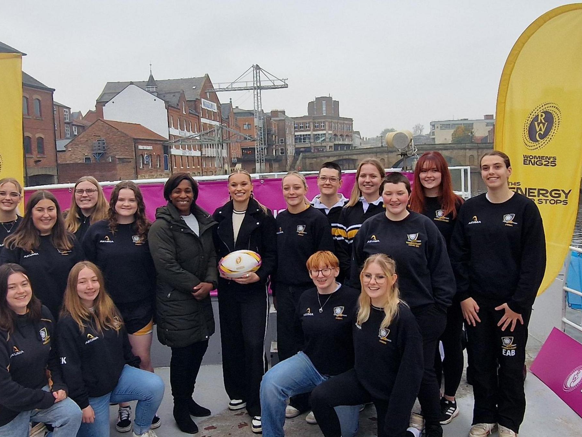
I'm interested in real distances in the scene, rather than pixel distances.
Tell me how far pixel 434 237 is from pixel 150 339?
81.3 inches

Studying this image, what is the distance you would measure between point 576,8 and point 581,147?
118 centimetres

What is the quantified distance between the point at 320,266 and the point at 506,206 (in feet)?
4.01

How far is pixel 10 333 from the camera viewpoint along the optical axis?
3.39 meters

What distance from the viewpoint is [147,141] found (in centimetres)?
5138

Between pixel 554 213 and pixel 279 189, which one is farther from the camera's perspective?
pixel 279 189

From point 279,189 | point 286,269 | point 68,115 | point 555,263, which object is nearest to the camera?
point 286,269

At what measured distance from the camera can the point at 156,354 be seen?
238 inches

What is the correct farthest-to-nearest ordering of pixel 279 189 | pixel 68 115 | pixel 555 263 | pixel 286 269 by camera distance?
pixel 68 115 → pixel 279 189 → pixel 555 263 → pixel 286 269

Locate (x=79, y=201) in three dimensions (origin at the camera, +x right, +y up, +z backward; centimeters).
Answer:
(-155, 13, -439)

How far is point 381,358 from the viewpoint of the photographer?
3536 mm

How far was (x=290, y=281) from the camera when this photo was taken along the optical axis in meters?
4.27

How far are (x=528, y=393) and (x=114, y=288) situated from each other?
3.33 meters

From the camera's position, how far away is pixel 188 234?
4.18m

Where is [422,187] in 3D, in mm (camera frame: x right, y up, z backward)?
(864, 200, -4269)

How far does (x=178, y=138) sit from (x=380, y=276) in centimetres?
6403

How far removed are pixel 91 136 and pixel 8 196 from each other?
4720 centimetres

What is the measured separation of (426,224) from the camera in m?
3.81

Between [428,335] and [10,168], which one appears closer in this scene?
[428,335]

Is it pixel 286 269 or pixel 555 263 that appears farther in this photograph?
pixel 555 263

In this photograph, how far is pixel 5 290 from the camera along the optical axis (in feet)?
11.0

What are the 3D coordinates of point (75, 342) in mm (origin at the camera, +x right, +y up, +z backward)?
(-1349, -773, -3718)

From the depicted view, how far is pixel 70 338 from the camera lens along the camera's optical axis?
146 inches
